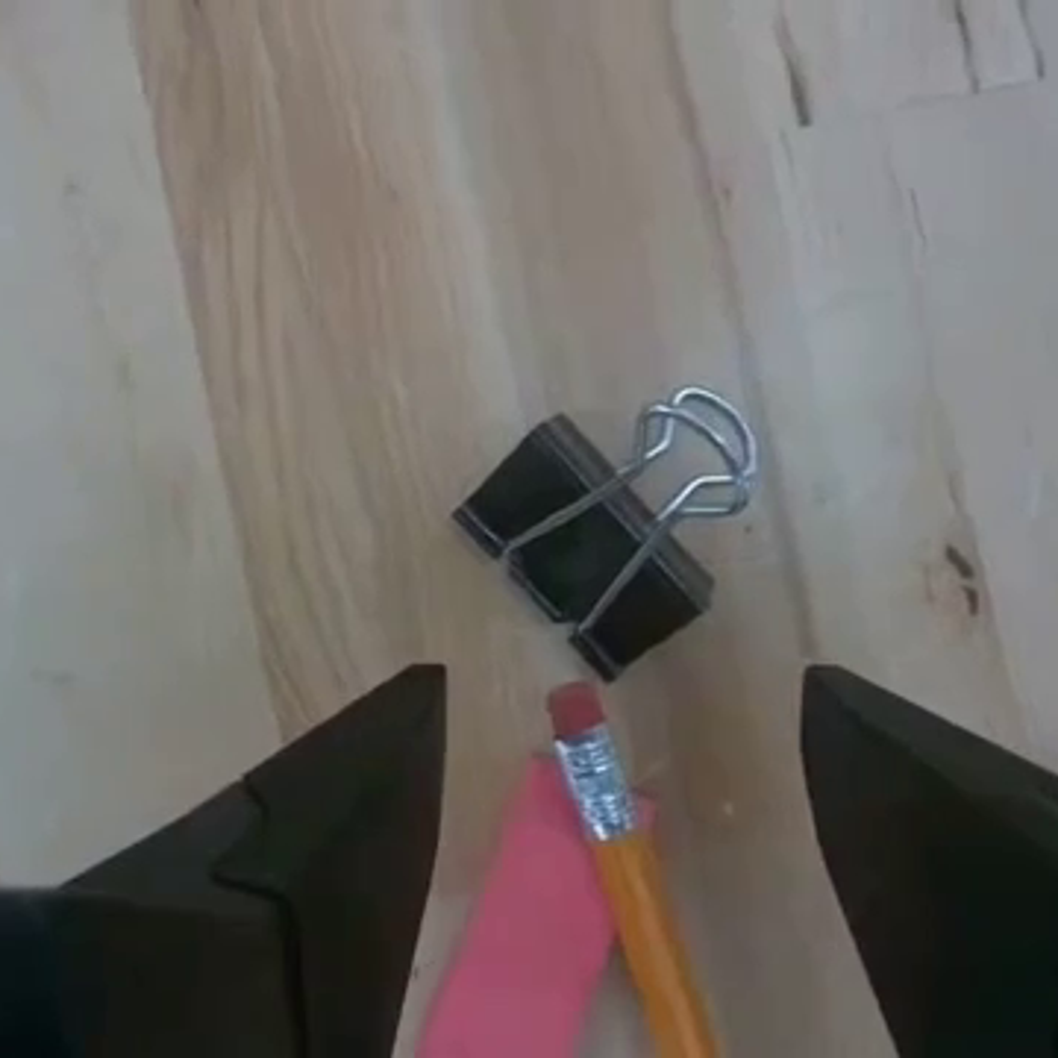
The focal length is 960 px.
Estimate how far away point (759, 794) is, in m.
0.14
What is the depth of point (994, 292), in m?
0.14
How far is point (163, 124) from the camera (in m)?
0.14
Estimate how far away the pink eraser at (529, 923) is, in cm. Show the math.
Physical size ≈ 2.0 cm
Opposite edges: (473, 903), (608, 952)
Size in pixels = √((608 - 473)² + (952 - 903)²) = 144 px
Depth = focal length × physical size / size in pixels = 960 × 2.0 / 144 = 13.3 cm
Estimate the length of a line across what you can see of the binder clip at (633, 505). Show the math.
Physical size ≈ 4.0 cm
Opposite edges: (532, 599), (735, 412)
Size in pixels = √((735 - 532)² + (599 - 412)²) = 276 px
